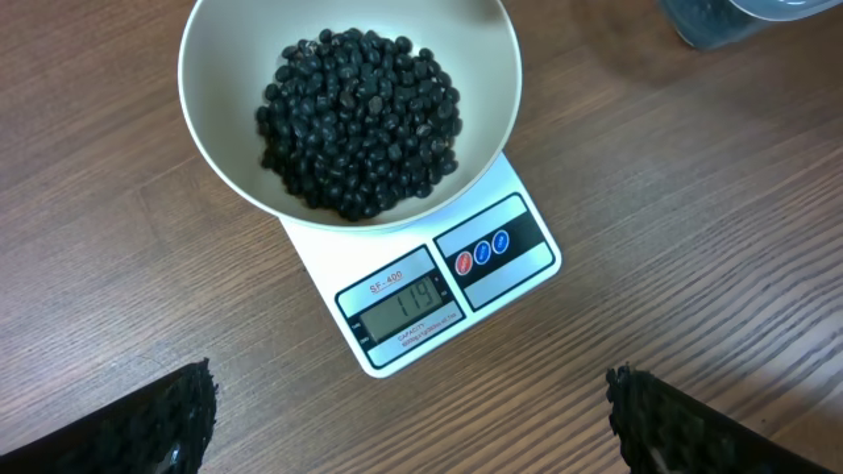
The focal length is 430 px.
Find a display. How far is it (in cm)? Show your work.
Pixel: (416, 298)
Opposite edges: (368, 329), (434, 288)
Apparent span = sqrt((434 - 368)^2 + (329 - 288)^2) = 78 px
Real span: about 5.0 cm
Distance = focal length * real span / apparent span = 430 * 5.0 / 78 = 27.6 cm
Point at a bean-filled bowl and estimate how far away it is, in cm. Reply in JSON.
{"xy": [352, 96], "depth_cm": 25.5}
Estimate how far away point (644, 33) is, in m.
0.345
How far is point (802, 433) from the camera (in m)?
0.302
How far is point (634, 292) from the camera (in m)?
0.309
